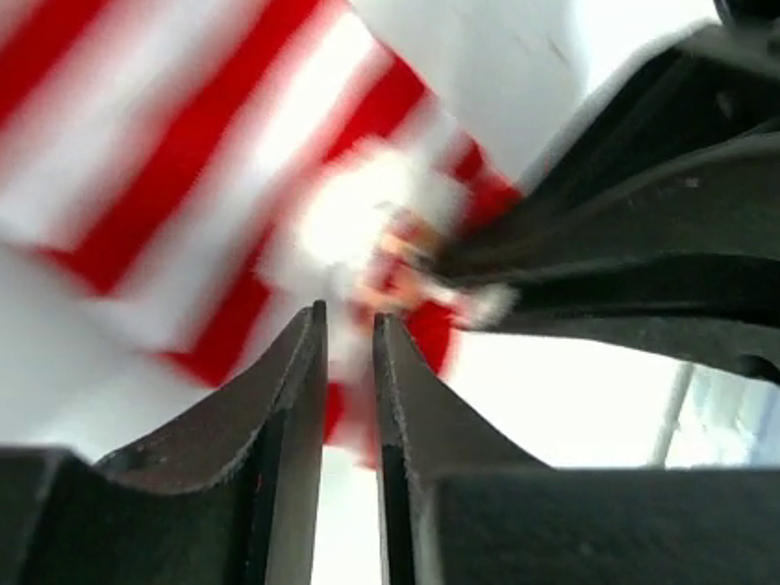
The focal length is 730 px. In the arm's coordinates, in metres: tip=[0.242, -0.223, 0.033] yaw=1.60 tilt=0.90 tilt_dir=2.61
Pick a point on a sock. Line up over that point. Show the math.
Sock: at (123, 87)
Going straight down, the gripper lands at: (303, 304)
Gap right in the image ≈ -0.038 m
Gap up in the image ≈ 0.047 m
Image right, in the arm's axes = (cos(yaw), sin(yaw)) = (cos(1.60), sin(1.60)) = (-0.029, 1.000)
Image up, in the arm's axes = (-sin(yaw), cos(yaw)) = (-1.000, -0.029)
Move = gap right × image right + gap up × image up = -0.038 × (-0.029, 1.000) + 0.047 × (-1.000, -0.029) = (-0.046, -0.039) m
New position = tip + move = (0.242, -0.223) + (-0.046, -0.039) = (0.196, -0.262) m
Length of the move = √((-0.046)² + (-0.039)²) = 0.060 m
Already lined up (within 0.02 m)? 0.060 ≥ 0.02, so no
